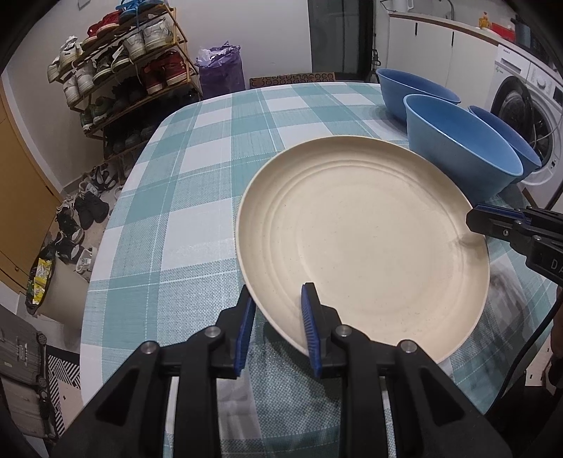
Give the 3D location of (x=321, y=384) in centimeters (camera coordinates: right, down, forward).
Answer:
(2.8, 10.2, 11.9)

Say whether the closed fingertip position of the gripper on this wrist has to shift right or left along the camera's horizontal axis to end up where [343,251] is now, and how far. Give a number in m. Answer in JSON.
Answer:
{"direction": "right", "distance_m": 0.045}

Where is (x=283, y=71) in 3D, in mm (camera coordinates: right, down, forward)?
(17, -914, 969)

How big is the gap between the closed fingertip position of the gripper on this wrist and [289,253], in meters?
0.027

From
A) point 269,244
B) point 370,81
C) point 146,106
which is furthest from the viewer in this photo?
point 370,81

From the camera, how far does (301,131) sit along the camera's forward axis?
0.994ft

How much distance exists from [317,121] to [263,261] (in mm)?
286

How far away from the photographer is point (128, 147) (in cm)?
85.3

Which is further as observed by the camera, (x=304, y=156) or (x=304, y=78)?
(x=304, y=78)

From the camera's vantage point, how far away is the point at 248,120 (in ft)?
1.129

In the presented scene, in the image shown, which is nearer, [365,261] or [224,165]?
[365,261]

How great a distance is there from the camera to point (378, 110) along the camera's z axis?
34.9cm

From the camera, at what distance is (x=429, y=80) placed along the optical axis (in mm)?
283

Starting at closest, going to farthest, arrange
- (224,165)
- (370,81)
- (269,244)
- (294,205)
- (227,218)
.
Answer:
(269,244) → (294,205) → (227,218) → (224,165) → (370,81)

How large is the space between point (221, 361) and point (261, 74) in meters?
1.300

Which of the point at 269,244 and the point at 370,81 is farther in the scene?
the point at 370,81

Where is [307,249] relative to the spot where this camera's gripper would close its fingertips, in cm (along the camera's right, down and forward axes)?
(1.9, -2.4, 1.9)

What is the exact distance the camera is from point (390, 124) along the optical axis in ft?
1.021

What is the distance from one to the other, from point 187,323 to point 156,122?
3.658 feet

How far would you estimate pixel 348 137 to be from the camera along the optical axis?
0.597ft

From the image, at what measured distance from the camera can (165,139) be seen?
349 mm

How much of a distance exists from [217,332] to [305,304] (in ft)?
0.157

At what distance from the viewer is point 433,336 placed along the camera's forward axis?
101 mm

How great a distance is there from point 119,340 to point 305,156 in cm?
24.0

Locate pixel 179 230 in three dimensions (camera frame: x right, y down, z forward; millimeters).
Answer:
(-104, -4, 208)

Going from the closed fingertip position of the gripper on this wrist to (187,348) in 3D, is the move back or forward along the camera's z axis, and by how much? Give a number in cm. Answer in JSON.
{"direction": "back", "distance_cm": 6.7}

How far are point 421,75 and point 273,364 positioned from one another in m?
1.954
